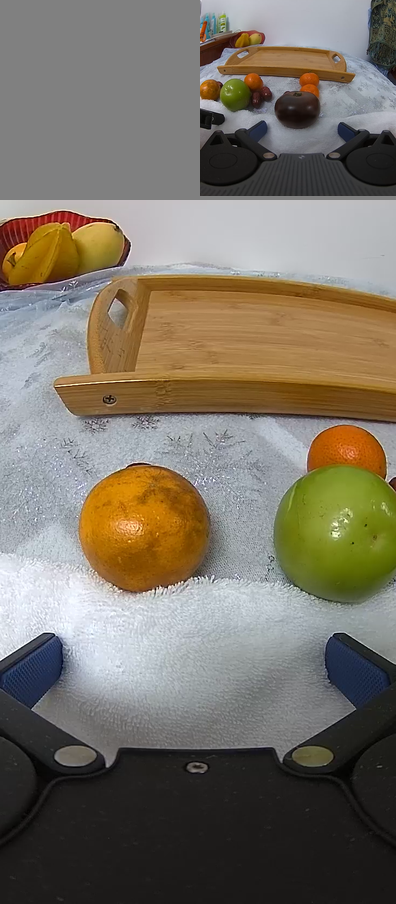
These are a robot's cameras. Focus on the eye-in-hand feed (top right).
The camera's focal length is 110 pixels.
The estimated width of the dark tomato at (297, 109) is 2.5 inches.
